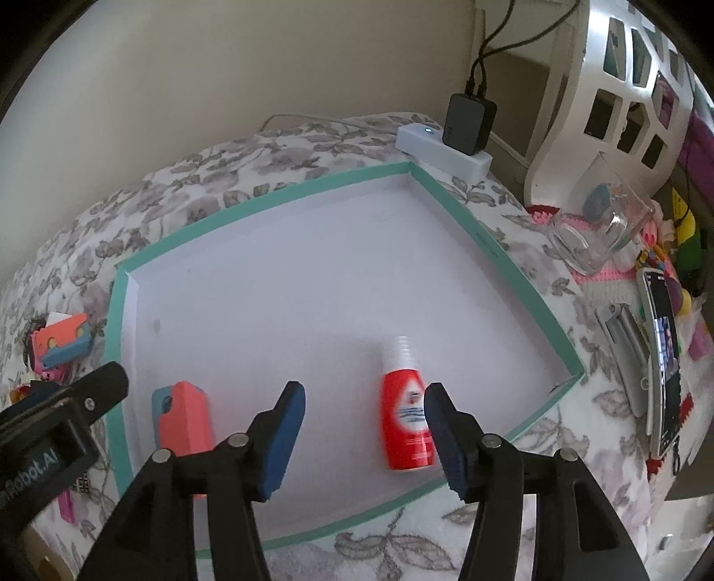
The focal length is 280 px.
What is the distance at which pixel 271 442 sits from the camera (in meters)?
0.075

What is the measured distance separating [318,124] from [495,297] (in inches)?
14.35

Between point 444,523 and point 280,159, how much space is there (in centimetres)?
38.0

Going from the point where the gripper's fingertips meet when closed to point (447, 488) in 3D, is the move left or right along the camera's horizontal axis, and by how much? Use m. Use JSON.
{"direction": "right", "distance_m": 0.047}

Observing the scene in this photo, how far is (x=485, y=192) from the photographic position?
259 mm

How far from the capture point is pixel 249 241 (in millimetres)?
213

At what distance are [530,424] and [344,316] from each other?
130 millimetres

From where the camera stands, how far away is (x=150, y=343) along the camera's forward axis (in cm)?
16.6

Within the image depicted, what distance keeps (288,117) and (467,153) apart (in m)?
0.302

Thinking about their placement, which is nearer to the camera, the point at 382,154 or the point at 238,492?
the point at 238,492

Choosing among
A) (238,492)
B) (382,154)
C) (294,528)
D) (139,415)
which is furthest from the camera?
(382,154)

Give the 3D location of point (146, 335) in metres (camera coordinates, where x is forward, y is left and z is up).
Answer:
(0.170, 0.172, -0.016)

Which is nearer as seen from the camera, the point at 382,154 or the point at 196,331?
the point at 196,331

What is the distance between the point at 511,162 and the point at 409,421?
1.293 feet

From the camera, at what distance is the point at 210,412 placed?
0.145 m

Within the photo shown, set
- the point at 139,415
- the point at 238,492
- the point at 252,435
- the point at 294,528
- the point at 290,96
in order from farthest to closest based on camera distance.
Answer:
the point at 290,96 → the point at 139,415 → the point at 294,528 → the point at 252,435 → the point at 238,492

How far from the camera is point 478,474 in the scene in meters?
0.064

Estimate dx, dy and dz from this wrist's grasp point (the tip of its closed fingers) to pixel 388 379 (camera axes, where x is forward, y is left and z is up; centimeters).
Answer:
(1.2, -1.3, 0.3)

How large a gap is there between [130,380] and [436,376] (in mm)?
219

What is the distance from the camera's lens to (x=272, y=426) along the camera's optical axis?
8.2 centimetres

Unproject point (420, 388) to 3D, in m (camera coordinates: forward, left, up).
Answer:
(0.139, -0.031, -0.038)

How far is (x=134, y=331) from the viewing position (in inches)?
6.72

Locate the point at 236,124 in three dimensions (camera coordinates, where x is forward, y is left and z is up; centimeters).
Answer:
(34.2, 21.0, 31.7)

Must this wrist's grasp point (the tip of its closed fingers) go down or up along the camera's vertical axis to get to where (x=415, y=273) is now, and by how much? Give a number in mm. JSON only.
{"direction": "up", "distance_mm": 67}

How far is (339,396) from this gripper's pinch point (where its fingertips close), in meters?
0.029

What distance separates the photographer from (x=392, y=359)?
149 millimetres
